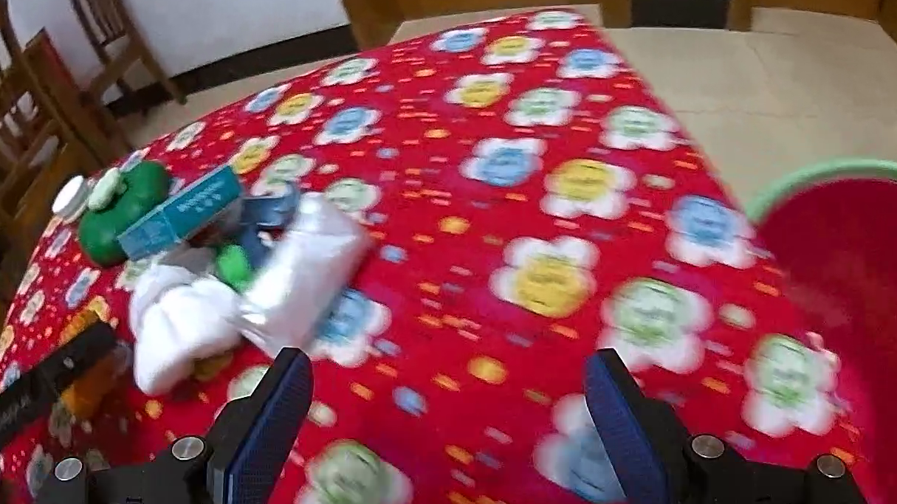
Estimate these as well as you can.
how wide would u say the silver-white plastic wrapper at pixel (308, 267) is
Options: 0.8 in | 1.3 in
=> 1.3 in
how far away is the silver-white plastic wrapper at pixel (308, 267) from the camera in this shot
Options: 7.1 in | 13.6 in | 1.9 in | 3.7 in
=> 7.1 in
